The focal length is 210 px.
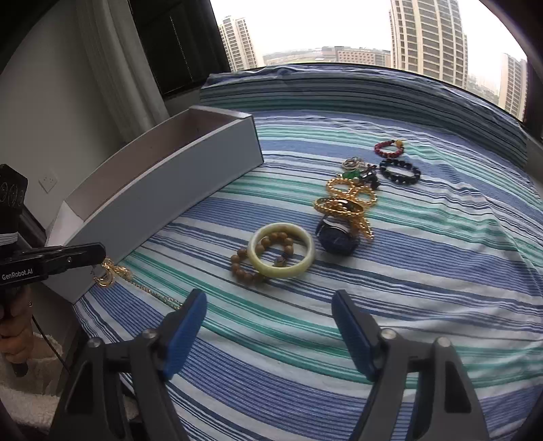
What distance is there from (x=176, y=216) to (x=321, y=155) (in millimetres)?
276

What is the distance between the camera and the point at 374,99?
43.4cm

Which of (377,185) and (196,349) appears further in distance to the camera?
(377,185)

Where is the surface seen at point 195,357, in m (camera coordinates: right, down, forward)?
(-0.075, 0.126, 0.178)

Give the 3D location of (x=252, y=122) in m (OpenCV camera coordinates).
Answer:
(-0.028, -0.191, 0.321)

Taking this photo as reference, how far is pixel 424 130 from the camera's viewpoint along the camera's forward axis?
14.75 inches

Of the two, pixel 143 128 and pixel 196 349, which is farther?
pixel 143 128

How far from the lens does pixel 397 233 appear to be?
0.22 m

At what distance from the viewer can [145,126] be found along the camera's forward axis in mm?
741

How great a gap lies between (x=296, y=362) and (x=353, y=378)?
5.6 cm

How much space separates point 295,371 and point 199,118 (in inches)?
21.37

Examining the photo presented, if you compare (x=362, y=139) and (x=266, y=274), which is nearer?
(x=266, y=274)

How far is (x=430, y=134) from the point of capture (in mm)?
360

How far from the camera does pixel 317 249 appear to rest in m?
0.23

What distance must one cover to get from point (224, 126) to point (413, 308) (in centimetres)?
36.0

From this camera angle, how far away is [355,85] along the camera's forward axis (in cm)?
43.2

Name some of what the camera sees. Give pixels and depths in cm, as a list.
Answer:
- bed [441,271]: 17.8 cm

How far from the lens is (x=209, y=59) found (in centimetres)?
62.7
